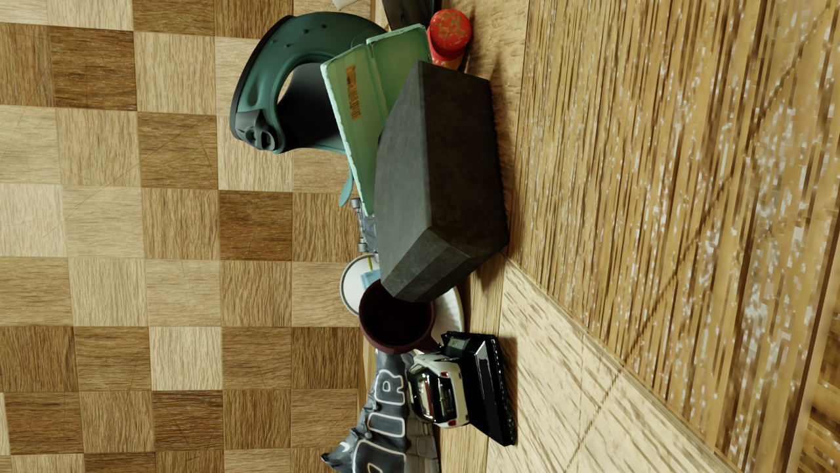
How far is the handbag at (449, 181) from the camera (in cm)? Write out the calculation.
Endpoints: (418, 61), (446, 292)
Actual size ≈ 23.7 cm
Size in pixels = √((446 - 418)² + (292 - 61)²) = 233 px
Focal length ≈ 600 px
Distance = focal length × actual size / size in pixels = 600 × 23.7 / 233 = 61.0 cm
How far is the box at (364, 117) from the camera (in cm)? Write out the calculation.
Endpoints: (411, 25), (344, 200)
Actual size ≈ 21.3 cm
Size in pixels = √((411 - 344)² + (200 - 25)²) = 187 px
Distance = focal length × actual size / size in pixels = 600 × 21.3 / 187 = 68.3 cm
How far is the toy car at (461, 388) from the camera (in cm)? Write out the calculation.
Endpoints: (494, 335), (495, 441)
Actual size ≈ 10.0 cm
Size in pixels = √((495 - 494)² + (441 - 335)²) = 106 px
Distance = focal length × actual size / size in pixels = 600 × 10.0 / 106 = 56.6 cm
